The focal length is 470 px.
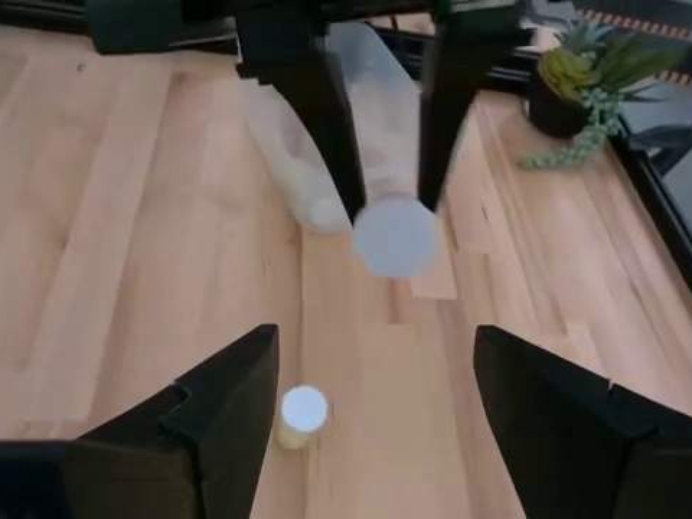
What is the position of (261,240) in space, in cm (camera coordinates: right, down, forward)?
(-7.2, -1.6, 39.5)

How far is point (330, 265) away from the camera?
1.293 feet

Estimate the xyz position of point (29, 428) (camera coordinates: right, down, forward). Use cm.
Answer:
(-19.6, 10.5, 28.3)

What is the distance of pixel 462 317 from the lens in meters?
0.39

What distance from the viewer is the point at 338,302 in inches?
14.83

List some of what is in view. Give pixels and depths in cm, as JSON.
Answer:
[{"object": "small white-capped bottle", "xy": [303, 411], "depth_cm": 26.2}]

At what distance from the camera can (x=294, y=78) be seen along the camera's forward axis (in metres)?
0.14

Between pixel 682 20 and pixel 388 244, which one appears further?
pixel 682 20

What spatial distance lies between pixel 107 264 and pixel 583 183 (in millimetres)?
488

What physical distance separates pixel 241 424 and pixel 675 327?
0.48 metres

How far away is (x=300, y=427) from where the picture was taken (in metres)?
0.26

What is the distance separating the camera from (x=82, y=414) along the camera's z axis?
0.29 metres

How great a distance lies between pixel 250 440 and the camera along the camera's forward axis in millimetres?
80

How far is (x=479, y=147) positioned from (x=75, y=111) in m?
0.41

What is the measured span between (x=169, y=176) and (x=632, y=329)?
0.44 metres

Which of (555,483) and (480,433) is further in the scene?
(480,433)

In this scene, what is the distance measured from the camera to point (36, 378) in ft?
0.98

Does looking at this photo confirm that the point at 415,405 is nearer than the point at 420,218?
No
